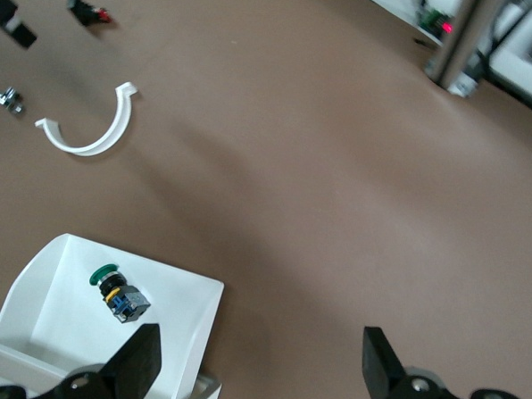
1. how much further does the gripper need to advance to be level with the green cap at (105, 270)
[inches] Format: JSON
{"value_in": 11.5}
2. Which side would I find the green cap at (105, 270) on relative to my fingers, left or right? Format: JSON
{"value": "left"}
